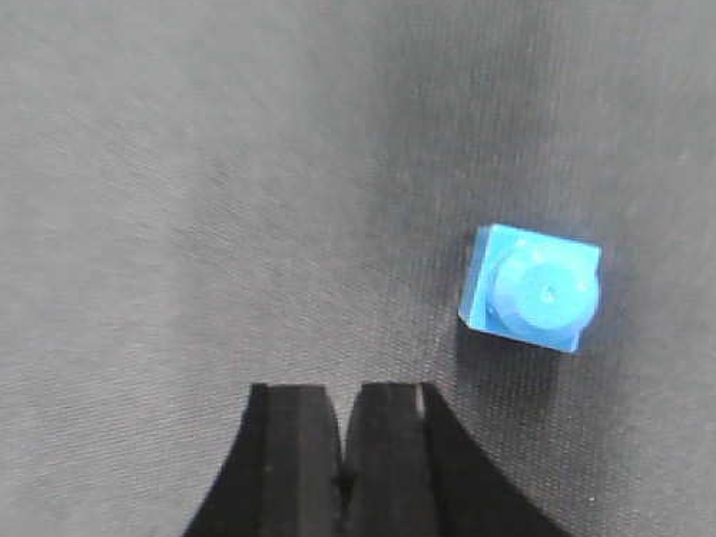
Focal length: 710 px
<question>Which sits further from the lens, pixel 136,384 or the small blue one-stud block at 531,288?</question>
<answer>pixel 136,384</answer>
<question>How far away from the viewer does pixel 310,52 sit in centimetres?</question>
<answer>23.6 centimeters</answer>
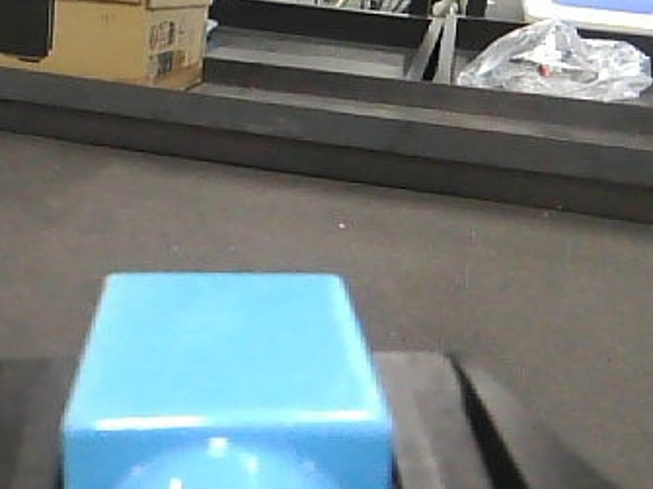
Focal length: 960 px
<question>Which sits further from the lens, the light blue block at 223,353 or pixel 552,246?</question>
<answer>pixel 552,246</answer>
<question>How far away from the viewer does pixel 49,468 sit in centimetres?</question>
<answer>9.1 centimeters</answer>
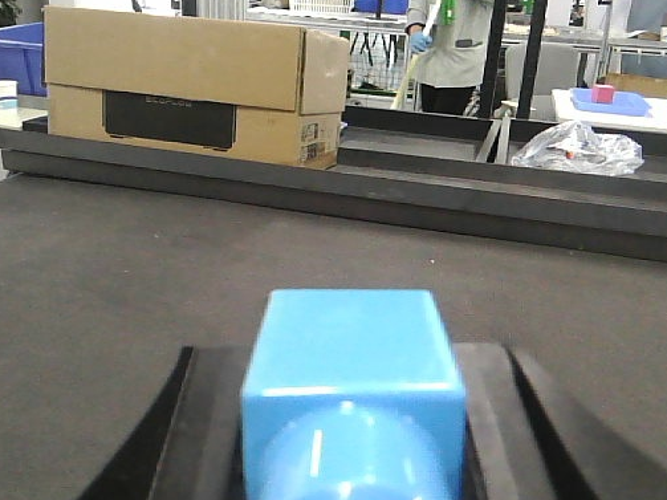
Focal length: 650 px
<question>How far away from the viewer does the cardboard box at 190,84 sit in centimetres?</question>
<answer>104.5 centimeters</answer>
